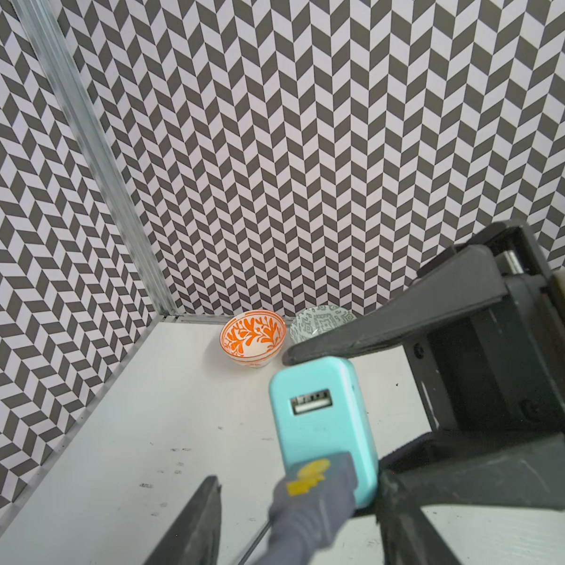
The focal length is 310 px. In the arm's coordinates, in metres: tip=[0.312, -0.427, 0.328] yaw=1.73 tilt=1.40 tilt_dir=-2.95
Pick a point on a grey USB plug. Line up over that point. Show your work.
Grey USB plug: pixel (312, 499)
Where the gripper would land: (285, 483)
Error right in the picture ≈ 0.009 m
Error up in the picture ≈ -0.013 m
Picture right, in the arm's axes = (cos(yaw), sin(yaw)) = (cos(1.73), sin(1.73)) = (-0.159, 0.987)
Picture up, in the arm's axes = (-sin(yaw), cos(yaw)) = (-0.987, -0.159)
Move = error right × picture right + error up × picture up = 0.009 × (-0.159, 0.987) + (-0.013) × (-0.987, -0.159) = (0.011, 0.011) m
Goal = tip + move = (0.312, -0.427) + (0.011, 0.011) = (0.323, -0.416) m
Length of the move = √(0.011² + 0.011²) = 0.016 m
Lined up to begin with (within 0.02 m)? 0.016 < 0.02, so yes
